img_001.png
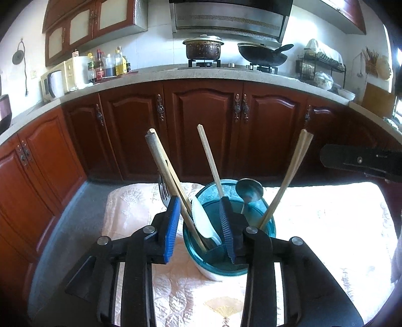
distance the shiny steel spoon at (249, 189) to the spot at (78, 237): 1120 mm
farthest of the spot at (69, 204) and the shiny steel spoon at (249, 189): the spot at (69, 204)
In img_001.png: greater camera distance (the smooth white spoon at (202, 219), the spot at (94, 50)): the spot at (94, 50)
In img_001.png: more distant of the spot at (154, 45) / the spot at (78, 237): the spot at (154, 45)
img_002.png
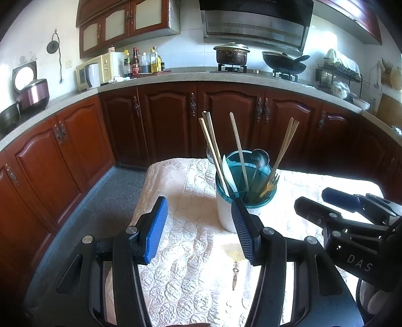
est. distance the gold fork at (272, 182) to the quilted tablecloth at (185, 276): 240 mm
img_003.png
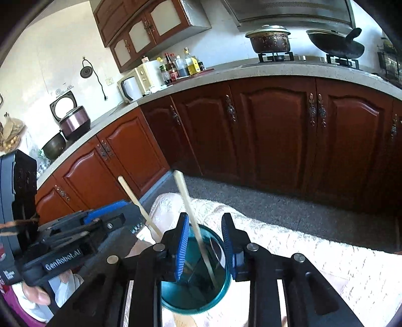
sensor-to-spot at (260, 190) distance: 1037 mm
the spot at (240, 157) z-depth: 912 mm
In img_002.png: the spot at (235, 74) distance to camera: 723 mm
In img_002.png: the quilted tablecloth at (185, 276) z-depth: 230 mm
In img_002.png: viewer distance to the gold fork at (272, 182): 272 mm
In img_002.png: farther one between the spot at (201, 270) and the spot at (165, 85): the spot at (165, 85)
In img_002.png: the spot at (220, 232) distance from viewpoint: 313 mm
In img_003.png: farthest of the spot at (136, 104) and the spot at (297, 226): the spot at (136, 104)
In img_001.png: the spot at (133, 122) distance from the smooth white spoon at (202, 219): 799 mm
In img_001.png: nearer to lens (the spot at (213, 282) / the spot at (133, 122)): the spot at (213, 282)
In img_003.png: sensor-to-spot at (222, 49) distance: 907 mm
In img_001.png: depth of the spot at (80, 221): 825 mm
